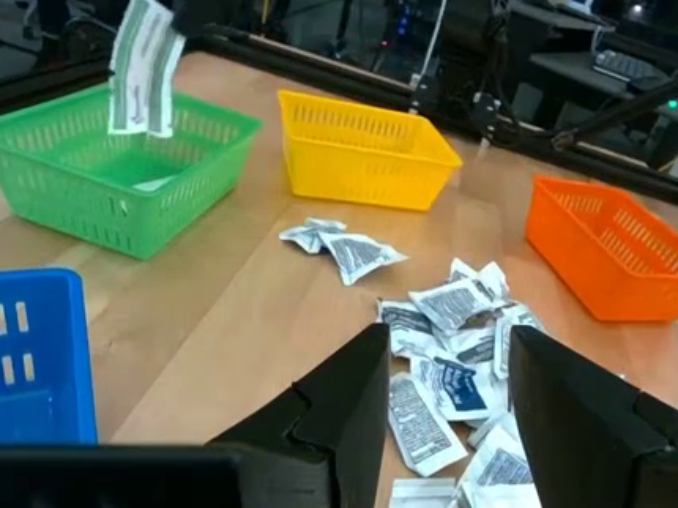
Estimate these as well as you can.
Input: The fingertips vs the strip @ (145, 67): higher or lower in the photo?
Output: In the photo, the fingertips appear lower than the strip @ (145, 67).
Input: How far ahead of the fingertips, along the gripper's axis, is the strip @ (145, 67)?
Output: In the gripper's forward direction, the gap from the tips to the strip @ (145, 67) measures 20.7 centimeters.
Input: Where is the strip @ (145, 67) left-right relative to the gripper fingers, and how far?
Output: The horizontal offset in the image from the tool tip to the strip @ (145, 67) is 15.2 centimeters left.
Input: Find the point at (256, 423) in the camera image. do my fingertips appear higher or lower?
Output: The fingertips are higher in the camera image.
